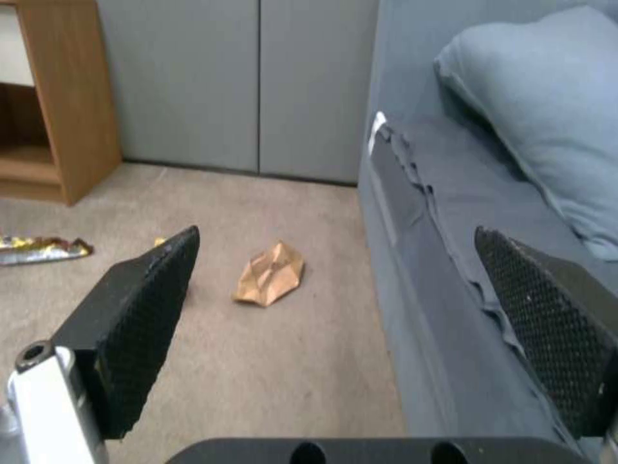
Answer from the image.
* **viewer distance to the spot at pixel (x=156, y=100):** 1176 millimetres
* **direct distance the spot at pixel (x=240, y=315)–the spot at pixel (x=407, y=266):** 425 millimetres
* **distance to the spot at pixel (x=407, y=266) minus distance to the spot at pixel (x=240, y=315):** -267 millimetres
